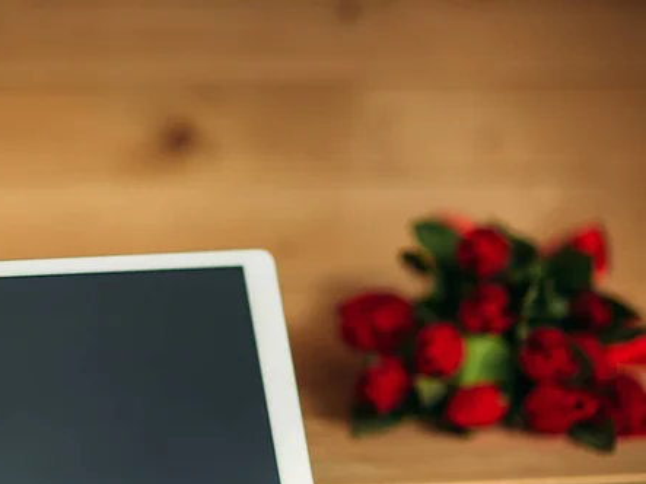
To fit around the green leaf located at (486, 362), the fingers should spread 1.4 inches.
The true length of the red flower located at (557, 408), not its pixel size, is 2.0 inches.
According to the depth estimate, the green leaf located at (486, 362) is 46.8 inches from the camera.
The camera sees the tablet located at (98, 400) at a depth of 40.4 inches.
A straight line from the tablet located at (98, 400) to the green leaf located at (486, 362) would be 12.2 inches long.
